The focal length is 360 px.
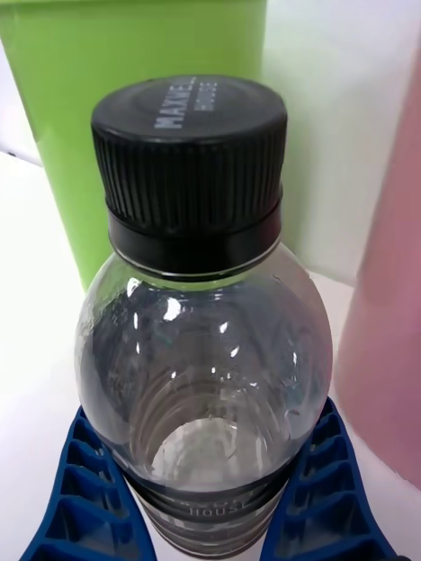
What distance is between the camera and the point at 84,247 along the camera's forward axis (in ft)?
0.804

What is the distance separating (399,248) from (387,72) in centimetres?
15.9

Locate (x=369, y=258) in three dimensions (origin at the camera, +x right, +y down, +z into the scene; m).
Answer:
(0.085, -0.012, 0.189)

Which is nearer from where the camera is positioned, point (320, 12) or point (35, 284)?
point (320, 12)

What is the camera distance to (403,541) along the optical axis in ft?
0.573

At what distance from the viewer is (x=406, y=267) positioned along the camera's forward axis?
15.3cm

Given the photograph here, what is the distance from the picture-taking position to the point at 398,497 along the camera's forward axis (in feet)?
0.624

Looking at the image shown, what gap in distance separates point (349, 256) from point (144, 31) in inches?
10.07

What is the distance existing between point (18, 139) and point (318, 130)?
558mm

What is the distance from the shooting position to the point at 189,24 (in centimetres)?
15.6

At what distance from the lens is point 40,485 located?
197 millimetres

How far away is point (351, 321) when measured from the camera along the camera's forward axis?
21.9 centimetres

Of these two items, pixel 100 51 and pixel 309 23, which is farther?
pixel 309 23

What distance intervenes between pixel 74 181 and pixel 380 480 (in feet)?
0.807

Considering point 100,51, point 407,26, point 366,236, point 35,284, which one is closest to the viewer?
point 100,51

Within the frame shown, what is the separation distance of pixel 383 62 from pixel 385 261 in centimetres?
16.0

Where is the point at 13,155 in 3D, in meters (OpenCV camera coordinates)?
(-0.376, -0.239, 0.665)

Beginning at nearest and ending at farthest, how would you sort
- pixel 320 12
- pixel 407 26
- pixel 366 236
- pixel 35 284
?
pixel 407 26, pixel 320 12, pixel 366 236, pixel 35 284

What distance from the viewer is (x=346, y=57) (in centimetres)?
25.1

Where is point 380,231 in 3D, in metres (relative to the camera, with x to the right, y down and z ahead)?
(0.083, -0.024, 0.173)

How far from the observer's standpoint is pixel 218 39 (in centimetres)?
16.7

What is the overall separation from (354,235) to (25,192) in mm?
472

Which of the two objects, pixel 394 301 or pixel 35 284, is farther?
pixel 35 284
